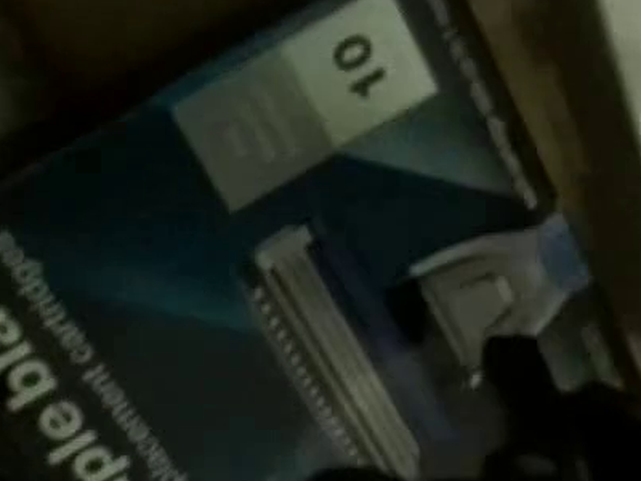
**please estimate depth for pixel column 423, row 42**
6.9 inches

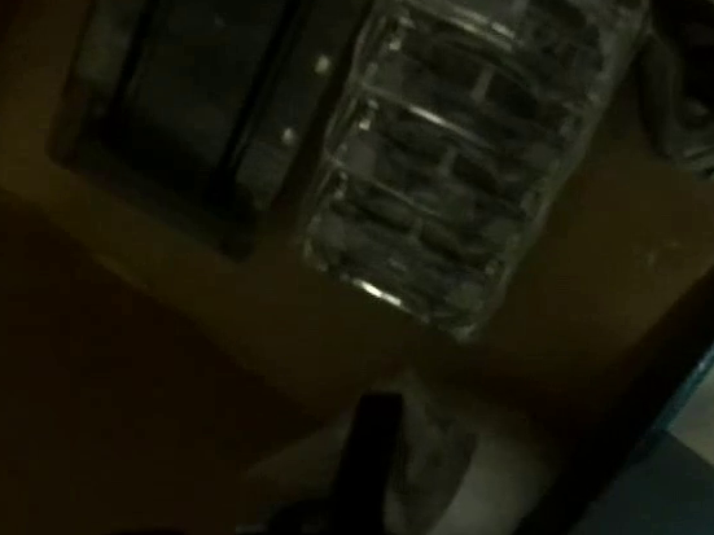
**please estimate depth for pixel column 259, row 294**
9.1 inches

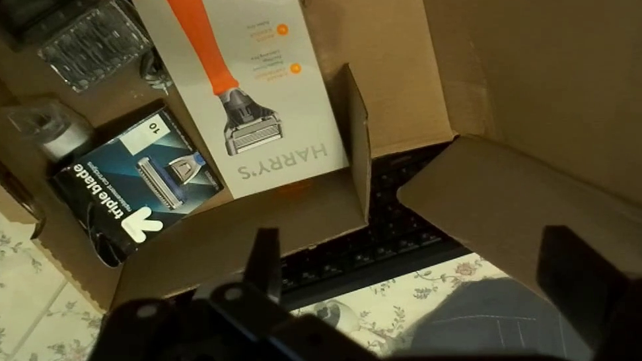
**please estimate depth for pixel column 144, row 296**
16.5 inches

